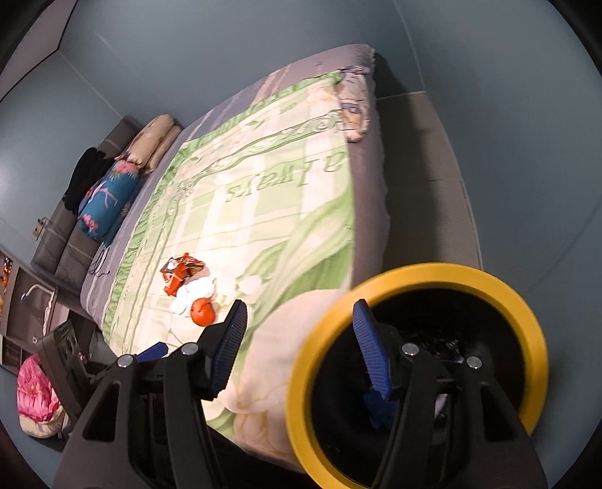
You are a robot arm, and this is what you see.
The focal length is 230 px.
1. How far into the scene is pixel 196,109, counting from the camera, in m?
1.682 metres
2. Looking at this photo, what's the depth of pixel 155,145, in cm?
156.9 centimetres
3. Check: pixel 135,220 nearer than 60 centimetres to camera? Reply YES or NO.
NO
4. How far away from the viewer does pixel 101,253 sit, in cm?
135.9 centimetres
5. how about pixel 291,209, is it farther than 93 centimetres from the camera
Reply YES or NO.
NO
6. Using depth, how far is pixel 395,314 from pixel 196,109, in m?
2.207 metres
